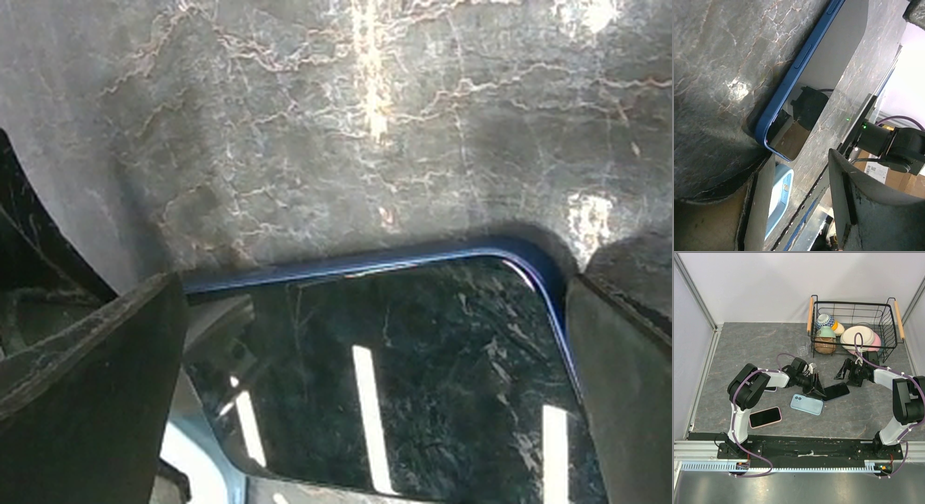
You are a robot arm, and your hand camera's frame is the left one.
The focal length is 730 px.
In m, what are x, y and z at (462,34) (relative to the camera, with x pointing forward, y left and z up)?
(0.142, -0.025, 0.044)

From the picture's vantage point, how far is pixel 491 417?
174mm

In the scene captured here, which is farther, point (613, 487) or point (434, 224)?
point (434, 224)

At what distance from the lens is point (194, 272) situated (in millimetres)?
245

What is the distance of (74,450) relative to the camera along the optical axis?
0.327ft

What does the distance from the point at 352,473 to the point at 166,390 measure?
97mm

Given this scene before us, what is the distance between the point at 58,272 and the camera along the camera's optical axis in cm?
24.7

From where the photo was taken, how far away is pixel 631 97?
0.125 metres

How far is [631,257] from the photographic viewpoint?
0.138 meters

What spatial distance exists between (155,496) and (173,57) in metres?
0.130

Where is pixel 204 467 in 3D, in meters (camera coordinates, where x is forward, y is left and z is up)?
(0.280, 0.048, -0.079)

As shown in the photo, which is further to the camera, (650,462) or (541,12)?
(541,12)

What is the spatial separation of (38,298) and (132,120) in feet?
0.232

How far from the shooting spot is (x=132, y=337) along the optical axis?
4.80 inches

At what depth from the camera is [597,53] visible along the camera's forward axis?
12.5cm

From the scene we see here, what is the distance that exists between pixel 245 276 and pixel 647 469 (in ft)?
0.460

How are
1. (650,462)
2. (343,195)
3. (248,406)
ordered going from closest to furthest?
(650,462) < (343,195) < (248,406)

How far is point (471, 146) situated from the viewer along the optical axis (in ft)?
0.497

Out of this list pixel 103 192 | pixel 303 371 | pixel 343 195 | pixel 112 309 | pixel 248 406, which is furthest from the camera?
pixel 103 192

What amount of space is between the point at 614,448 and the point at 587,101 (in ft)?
0.202

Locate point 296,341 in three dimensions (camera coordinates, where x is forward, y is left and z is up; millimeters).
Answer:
(210, 11, -25)

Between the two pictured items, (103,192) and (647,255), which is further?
(103,192)

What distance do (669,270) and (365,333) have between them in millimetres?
80
